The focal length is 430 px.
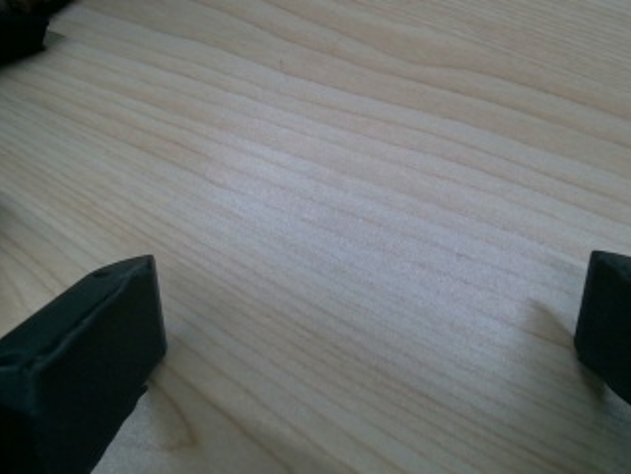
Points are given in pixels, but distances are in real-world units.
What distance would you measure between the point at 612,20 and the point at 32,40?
0.638ft

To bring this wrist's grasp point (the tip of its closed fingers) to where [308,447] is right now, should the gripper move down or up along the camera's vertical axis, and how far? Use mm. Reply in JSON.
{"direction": "down", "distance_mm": 35}

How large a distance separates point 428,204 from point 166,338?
7.4 cm

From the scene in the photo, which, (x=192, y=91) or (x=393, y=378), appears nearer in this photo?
(x=393, y=378)

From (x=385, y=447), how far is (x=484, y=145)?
85mm

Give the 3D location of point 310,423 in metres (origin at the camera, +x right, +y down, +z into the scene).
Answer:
(-0.001, 0.040, 0.091)

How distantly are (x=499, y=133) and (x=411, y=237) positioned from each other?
0.147 ft

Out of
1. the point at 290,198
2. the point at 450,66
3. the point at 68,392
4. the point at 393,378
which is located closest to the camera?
the point at 68,392

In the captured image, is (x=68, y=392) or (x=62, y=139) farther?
(x=62, y=139)

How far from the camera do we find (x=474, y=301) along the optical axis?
0.101 m

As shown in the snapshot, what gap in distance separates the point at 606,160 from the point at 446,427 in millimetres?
88

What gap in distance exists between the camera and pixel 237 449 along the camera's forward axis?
0.089 metres

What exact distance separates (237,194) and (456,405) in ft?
0.245

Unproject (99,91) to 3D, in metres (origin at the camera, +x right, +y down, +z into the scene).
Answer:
(-0.067, -0.045, 0.134)

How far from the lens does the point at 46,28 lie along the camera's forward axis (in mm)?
140

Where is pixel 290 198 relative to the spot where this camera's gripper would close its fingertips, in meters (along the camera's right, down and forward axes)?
(-0.020, -0.019, 0.004)

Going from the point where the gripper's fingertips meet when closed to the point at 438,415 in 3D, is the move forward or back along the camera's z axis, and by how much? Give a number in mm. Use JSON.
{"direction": "back", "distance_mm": 22}

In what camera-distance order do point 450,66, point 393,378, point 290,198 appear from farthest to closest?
point 450,66, point 290,198, point 393,378

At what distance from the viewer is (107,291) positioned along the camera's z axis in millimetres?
69

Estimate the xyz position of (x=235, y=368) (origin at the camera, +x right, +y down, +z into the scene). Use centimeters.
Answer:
(-1.8, 2.9, 9.6)

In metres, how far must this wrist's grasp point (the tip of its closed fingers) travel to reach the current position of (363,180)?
0.025

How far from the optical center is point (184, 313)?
10.2 cm

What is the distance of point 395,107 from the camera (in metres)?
0.129

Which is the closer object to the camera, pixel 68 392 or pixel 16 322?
pixel 68 392

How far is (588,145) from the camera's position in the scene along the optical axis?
121 millimetres

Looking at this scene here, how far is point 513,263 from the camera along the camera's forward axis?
10.5 centimetres

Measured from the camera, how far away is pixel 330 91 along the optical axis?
13.2 centimetres
